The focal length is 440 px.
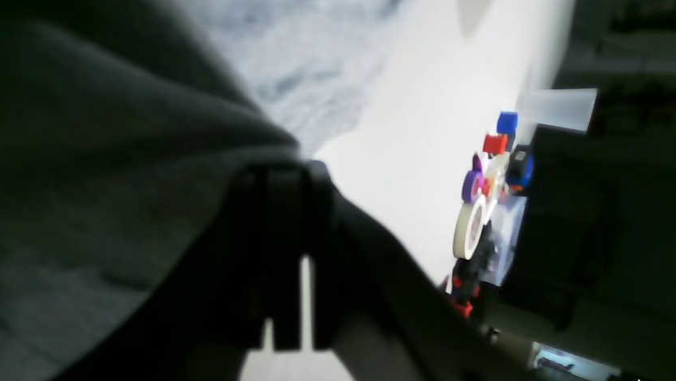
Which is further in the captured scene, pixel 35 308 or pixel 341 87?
pixel 341 87

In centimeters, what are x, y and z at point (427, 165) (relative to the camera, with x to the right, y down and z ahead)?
(11.4, -3.1, 58.9)

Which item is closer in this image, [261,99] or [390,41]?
[261,99]

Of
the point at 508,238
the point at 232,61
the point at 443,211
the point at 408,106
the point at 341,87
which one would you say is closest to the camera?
the point at 232,61

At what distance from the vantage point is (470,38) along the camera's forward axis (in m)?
0.62

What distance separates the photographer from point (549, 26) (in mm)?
1215

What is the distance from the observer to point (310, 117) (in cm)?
31.2

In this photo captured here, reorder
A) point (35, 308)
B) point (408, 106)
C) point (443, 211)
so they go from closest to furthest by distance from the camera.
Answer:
point (35, 308), point (408, 106), point (443, 211)

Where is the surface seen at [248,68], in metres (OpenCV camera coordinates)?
(-0.050, -0.067, 0.246)

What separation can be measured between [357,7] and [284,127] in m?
0.12

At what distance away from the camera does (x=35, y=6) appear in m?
0.14

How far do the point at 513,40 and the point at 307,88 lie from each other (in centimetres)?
70.0

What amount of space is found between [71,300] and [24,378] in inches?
1.31

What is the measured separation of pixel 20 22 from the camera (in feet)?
0.46

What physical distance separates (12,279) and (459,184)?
2.341ft

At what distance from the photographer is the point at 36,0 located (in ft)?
0.48

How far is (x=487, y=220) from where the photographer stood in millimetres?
957

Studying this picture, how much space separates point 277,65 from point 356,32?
0.10 metres

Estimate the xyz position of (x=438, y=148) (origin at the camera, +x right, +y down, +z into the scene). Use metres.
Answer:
(0.131, -0.054, 0.606)

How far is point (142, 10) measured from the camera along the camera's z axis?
173mm

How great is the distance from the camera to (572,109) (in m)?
1.03

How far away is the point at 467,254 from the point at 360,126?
0.54 m

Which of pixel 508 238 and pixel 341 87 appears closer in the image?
pixel 341 87
